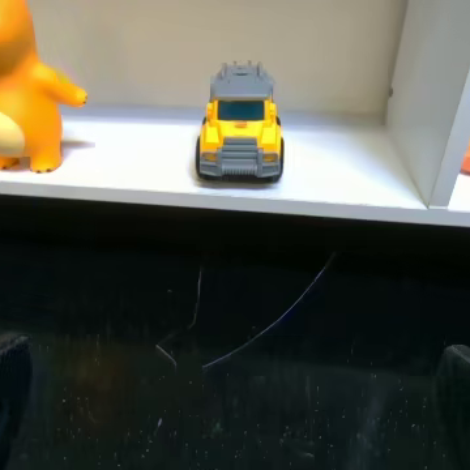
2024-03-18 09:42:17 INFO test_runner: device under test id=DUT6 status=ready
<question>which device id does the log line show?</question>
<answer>DUT6</answer>
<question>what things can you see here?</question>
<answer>a yellow and grey toy truck, part of an orange figure, a white shelf, a dark surface, gripper fingers</answer>
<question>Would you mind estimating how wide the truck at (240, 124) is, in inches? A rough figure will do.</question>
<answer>~2 inches</answer>
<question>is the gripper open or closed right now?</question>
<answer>it looks open, with the dark fingers far apart at the two sides.</answer>
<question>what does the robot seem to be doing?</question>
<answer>maybe reaching for something on the shelf</answer>
